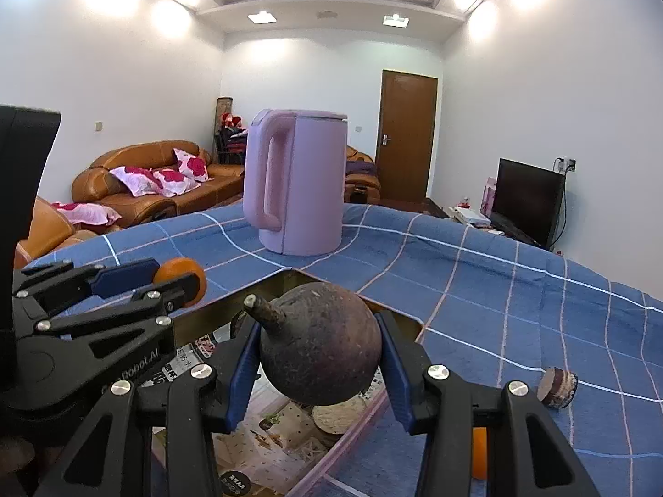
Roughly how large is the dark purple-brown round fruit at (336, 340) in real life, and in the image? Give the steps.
Real span ≈ 4.3 cm
Edge pixels: (259, 357), (380, 331)
Span in pixels = √((380 − 259)² + (357 − 331)²) = 124 px
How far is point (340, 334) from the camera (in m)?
0.086
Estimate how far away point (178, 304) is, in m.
0.142
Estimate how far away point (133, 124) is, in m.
2.344
